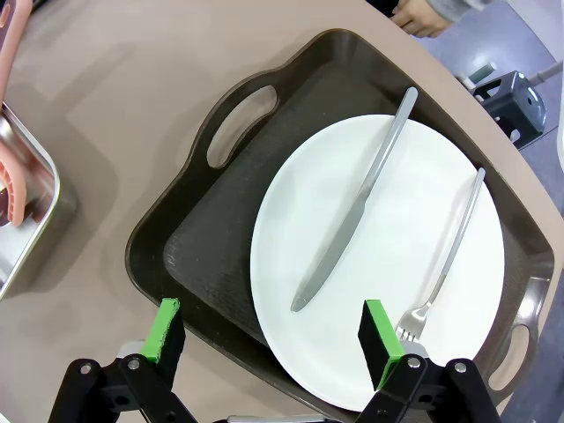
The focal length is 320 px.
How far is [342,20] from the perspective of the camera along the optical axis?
28.9 centimetres

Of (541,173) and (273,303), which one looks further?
(541,173)

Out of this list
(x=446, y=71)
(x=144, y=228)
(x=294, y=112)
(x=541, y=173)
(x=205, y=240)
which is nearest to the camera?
(x=144, y=228)

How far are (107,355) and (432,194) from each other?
318 millimetres

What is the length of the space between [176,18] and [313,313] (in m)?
0.294

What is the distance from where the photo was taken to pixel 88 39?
0.235 m

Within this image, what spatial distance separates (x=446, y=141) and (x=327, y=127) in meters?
0.128

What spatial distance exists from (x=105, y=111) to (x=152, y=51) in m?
0.070

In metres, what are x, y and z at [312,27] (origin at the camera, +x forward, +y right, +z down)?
(0.281, 0.030, -0.187)

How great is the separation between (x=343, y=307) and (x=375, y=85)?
0.208 metres

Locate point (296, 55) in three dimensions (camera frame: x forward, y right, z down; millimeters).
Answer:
(246, 12, -134)

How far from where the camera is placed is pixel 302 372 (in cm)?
22.2

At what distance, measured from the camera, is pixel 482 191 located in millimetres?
284

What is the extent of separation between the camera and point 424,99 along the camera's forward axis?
27.6 cm

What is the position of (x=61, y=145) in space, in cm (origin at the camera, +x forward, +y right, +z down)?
(22.2, -18.8, -5.9)

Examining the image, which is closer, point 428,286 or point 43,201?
point 43,201

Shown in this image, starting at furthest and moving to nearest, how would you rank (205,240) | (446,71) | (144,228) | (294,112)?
(446,71) > (294,112) > (205,240) > (144,228)

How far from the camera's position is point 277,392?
0.235 m

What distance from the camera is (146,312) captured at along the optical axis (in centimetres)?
22.2

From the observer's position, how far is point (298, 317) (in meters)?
0.235

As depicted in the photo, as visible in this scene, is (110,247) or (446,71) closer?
(110,247)

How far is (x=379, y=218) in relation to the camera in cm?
26.7

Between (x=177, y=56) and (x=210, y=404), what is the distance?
0.974ft
